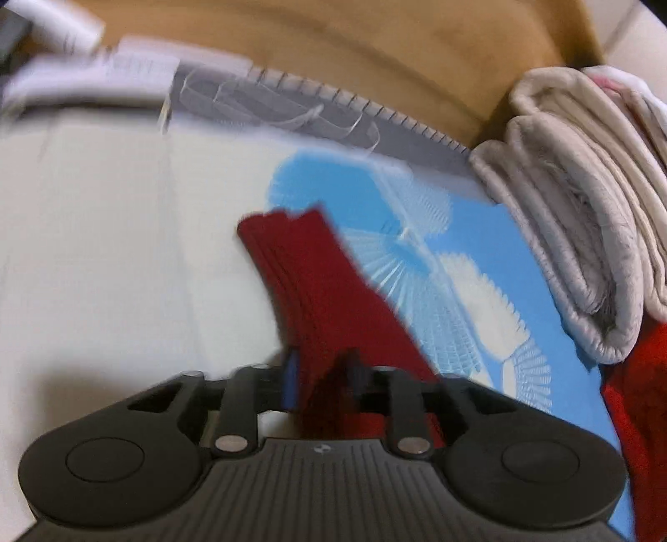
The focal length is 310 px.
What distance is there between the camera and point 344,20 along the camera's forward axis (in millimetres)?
296

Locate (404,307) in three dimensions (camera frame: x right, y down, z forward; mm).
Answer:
(56, 19, 210)

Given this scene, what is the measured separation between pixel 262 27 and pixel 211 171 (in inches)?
9.78

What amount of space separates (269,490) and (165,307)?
10.9 centimetres

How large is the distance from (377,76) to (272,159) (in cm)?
29.7

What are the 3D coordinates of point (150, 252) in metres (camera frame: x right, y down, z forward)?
(-0.089, -0.014, 0.141)

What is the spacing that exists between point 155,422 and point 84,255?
10.8cm

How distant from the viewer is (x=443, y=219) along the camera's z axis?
1.071 feet

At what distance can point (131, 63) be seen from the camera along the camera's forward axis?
0.212 meters

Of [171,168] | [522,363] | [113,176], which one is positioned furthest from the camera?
[522,363]

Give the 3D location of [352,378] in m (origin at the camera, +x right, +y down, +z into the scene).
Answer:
(0.010, 0.035, 0.107)

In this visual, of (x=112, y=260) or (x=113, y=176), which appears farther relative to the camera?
(x=113, y=176)

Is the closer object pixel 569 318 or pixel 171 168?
pixel 171 168

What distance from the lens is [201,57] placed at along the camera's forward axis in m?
0.274

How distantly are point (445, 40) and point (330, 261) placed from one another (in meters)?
0.438

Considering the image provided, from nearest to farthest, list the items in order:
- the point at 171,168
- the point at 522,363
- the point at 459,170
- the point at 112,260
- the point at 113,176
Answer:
the point at 112,260, the point at 113,176, the point at 171,168, the point at 522,363, the point at 459,170

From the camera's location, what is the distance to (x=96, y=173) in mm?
147

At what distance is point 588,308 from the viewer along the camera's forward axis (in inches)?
13.92

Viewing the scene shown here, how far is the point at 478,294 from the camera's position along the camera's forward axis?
275 mm

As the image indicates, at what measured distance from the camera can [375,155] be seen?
0.333 meters

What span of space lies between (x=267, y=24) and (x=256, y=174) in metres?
0.242

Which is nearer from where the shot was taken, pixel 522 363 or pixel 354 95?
pixel 522 363

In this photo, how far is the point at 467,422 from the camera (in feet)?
0.214
